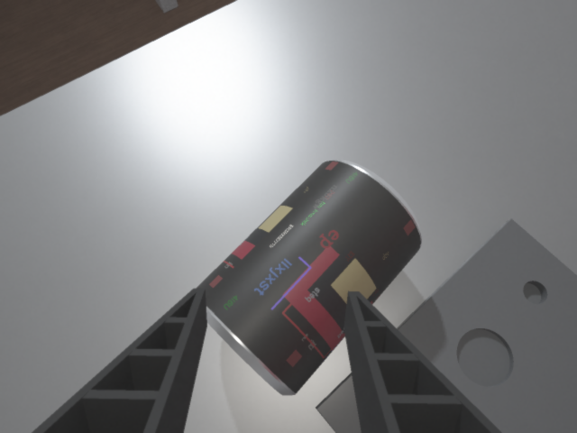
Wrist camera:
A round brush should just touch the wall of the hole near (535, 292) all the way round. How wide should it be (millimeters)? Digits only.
14
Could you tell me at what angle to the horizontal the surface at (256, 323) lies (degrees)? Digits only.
5
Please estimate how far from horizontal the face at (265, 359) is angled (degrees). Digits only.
27
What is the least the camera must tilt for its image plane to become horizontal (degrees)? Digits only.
21
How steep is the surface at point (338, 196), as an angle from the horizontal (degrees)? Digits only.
15
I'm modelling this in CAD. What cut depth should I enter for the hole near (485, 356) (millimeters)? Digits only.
4
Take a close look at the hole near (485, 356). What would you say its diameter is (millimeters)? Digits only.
32
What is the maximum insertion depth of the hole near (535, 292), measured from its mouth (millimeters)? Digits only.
7
